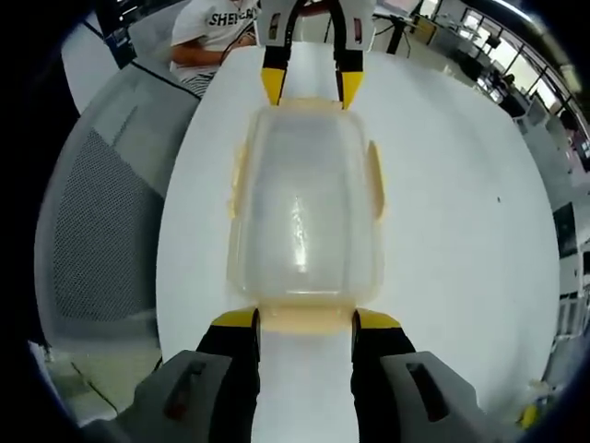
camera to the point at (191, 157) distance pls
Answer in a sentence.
Looking through the camera, the point at (191, 157) is about 24.6 cm away.
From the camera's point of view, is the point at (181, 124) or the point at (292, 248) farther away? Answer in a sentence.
Ranking the point at (292, 248) and the point at (181, 124) by depth, the farther comes out as the point at (181, 124).
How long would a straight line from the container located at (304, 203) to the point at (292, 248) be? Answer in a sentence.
The vector from the container located at (304, 203) to the point at (292, 248) has a length of 5.2 cm.
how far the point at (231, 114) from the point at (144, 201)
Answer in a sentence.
A string stretched from the point at (231, 114) to the point at (144, 201) would measure 19.4 cm.
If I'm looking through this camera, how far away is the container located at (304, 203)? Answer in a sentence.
Relative to the camera, the container located at (304, 203) sits at a depth of 21.2 cm.
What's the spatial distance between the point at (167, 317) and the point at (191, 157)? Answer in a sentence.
Between the point at (167, 317) and the point at (191, 157), the distance is 22.5 cm.
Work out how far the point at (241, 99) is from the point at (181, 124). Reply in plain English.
Straight-line distance, the point at (241, 99) to the point at (181, 124): 11.8 cm.
